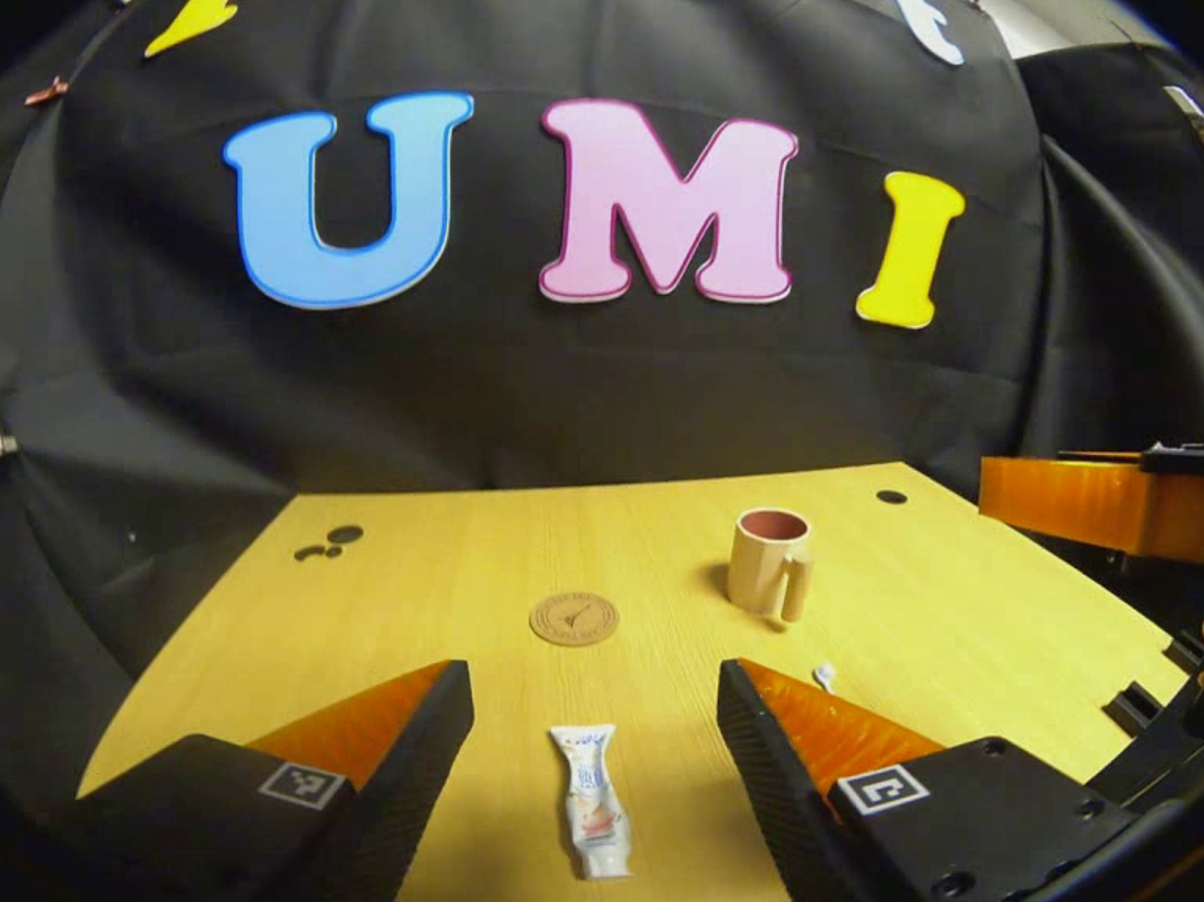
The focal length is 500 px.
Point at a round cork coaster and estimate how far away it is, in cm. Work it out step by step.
Pixel: (573, 617)
Opposite edges: (529, 619), (619, 619)
Size in pixels = 619 - 529 = 90 px
Real size ≈ 9.4 cm
Depth = focal length × real size / size in pixels = 500 × 9.4 / 90 = 52.2 cm
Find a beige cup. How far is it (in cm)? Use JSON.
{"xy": [768, 564], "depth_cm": 48.6}
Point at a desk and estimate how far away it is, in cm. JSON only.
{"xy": [414, 608], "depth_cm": 49.7}
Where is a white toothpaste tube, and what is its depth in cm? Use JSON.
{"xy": [590, 820], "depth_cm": 24.9}
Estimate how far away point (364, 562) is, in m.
0.576
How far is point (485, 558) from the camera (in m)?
0.607
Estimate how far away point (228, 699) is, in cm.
31.3
